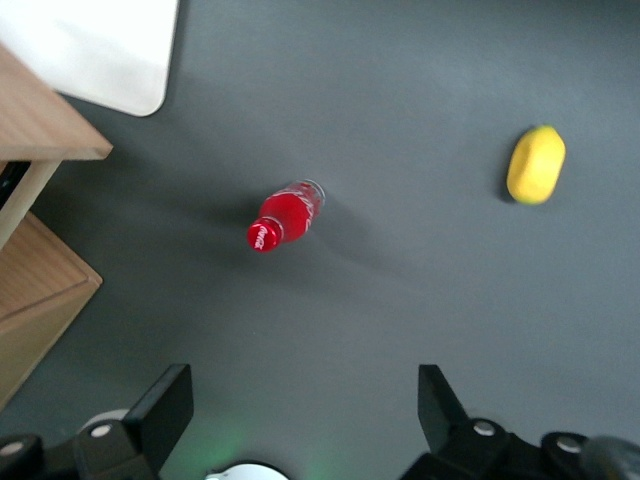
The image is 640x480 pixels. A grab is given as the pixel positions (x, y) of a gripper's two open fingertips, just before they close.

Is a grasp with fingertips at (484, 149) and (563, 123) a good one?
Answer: No

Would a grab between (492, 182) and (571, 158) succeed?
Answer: Yes

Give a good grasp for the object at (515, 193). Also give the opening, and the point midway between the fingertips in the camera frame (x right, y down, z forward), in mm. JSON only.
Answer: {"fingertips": [[520, 203], [545, 124]], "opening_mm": 90, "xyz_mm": [236, -86, 435]}

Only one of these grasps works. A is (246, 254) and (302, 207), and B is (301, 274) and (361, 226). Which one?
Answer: A

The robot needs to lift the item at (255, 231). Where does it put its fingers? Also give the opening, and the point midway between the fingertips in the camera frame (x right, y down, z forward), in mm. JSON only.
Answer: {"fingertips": [[253, 207], [290, 248]], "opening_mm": 50, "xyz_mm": [-48, -11, 352]}

